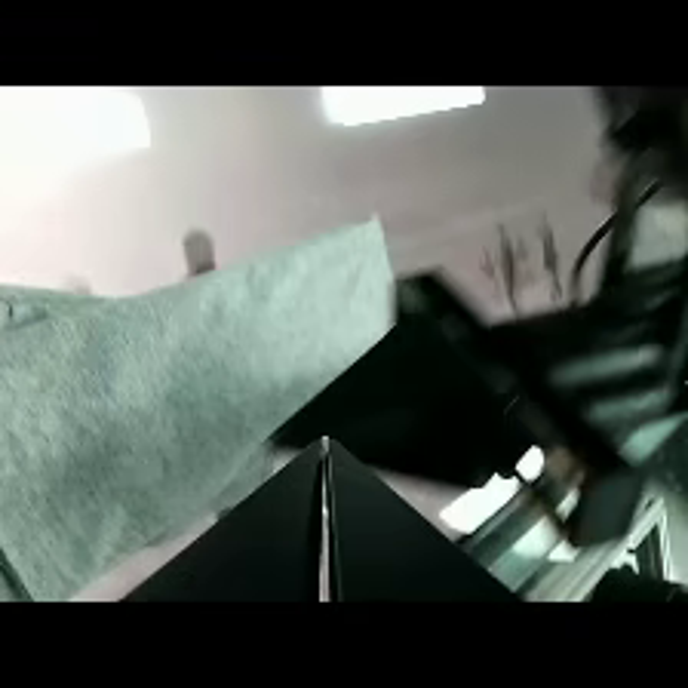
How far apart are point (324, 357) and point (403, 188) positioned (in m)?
0.14

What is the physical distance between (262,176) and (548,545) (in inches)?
18.91

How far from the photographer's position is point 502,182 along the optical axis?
620mm

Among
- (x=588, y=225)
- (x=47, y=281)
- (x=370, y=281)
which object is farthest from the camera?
(x=588, y=225)

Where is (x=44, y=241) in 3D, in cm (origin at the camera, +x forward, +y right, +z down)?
(36.0, -13.5, -5.6)

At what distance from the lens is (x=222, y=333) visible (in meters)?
0.43

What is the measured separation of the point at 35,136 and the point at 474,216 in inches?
14.14

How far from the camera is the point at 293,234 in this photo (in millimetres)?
465

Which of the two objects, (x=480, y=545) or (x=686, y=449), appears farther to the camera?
(x=686, y=449)

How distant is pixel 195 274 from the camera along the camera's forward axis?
42.1 centimetres

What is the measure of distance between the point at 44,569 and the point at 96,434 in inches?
2.81

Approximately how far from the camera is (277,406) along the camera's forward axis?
18.02 inches

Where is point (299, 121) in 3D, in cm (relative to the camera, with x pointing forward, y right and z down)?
(46.5, -1.3, -14.8)

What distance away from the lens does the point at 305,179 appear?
470 millimetres

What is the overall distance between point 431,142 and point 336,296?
0.508 ft

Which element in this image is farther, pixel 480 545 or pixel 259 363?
pixel 480 545

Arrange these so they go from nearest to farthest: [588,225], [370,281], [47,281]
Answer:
1. [47,281]
2. [370,281]
3. [588,225]

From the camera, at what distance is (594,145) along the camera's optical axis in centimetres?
72.2

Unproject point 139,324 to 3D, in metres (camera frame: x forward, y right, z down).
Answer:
(0.394, -0.097, -0.017)

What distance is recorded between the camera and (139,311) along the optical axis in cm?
39.4

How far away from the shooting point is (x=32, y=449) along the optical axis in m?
0.36

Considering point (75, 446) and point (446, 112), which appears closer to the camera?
point (75, 446)

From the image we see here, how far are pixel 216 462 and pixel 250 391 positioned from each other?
0.152 ft
